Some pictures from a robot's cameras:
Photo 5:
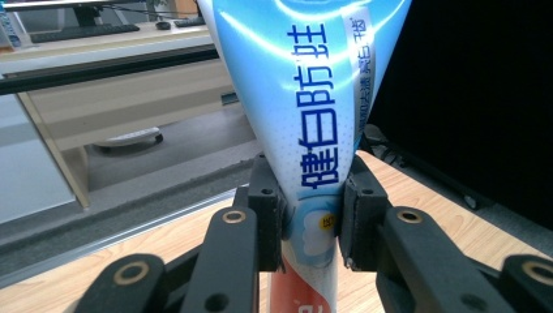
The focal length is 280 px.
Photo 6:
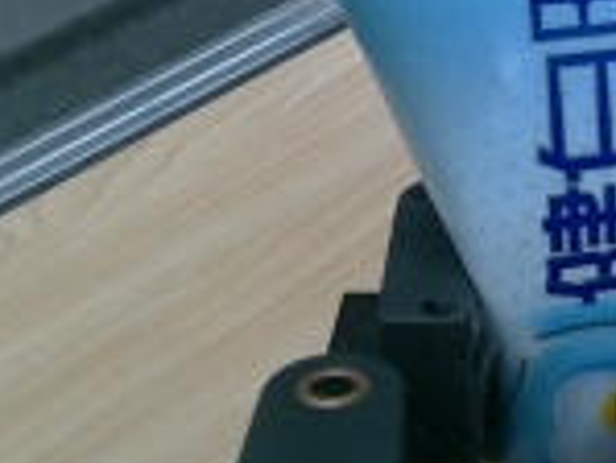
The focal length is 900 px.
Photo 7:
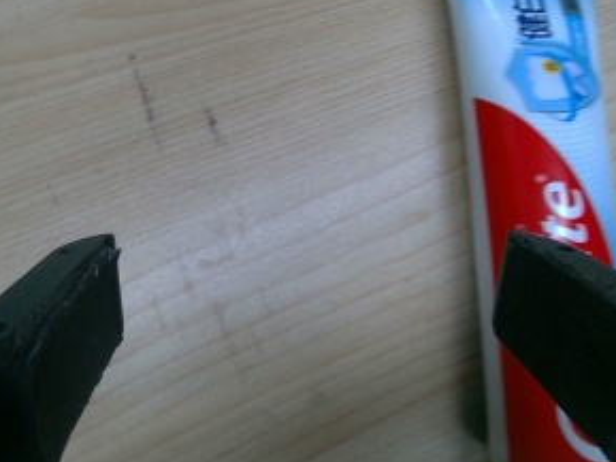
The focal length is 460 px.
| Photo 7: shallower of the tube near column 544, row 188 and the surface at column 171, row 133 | the tube near column 544, row 188 |
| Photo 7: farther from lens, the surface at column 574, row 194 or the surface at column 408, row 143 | the surface at column 408, row 143 |
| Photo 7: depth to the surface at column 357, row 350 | 6.0 inches |
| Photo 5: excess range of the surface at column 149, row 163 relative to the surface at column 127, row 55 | 22.4 inches |
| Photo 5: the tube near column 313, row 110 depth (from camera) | 3.0 inches |
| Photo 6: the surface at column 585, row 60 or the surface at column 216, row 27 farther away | the surface at column 216, row 27 |
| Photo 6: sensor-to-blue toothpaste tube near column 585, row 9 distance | 2.9 inches |
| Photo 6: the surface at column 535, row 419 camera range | 3.4 inches |
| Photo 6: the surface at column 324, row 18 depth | 55.1 inches |
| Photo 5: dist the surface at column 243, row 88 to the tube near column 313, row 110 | 0.8 inches |
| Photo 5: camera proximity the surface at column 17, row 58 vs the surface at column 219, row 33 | the surface at column 219, row 33 |
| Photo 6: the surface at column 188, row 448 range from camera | 14.3 inches |
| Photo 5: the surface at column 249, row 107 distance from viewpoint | 3.2 inches |
